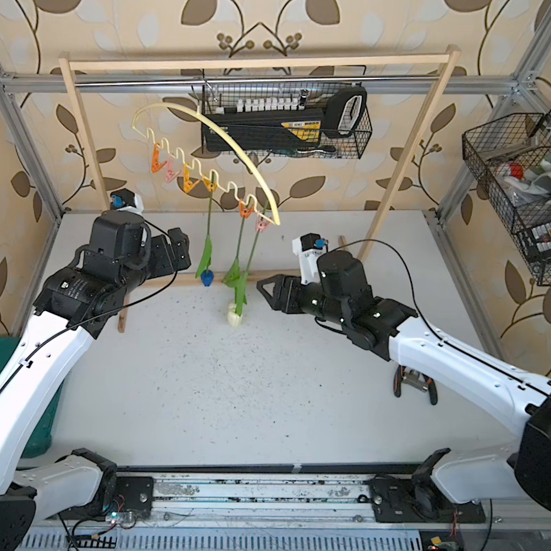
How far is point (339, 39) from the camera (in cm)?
87.3
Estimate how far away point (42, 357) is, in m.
0.44
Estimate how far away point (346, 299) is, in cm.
62.7
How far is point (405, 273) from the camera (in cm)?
68.3
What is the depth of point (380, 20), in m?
0.84
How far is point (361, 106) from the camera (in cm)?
86.9
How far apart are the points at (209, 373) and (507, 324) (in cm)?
74.6
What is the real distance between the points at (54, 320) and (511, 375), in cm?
53.0
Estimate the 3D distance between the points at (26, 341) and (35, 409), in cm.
7.3
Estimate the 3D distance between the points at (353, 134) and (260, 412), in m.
0.66
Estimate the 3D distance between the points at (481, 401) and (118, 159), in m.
0.98
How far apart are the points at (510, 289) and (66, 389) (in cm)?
108.2
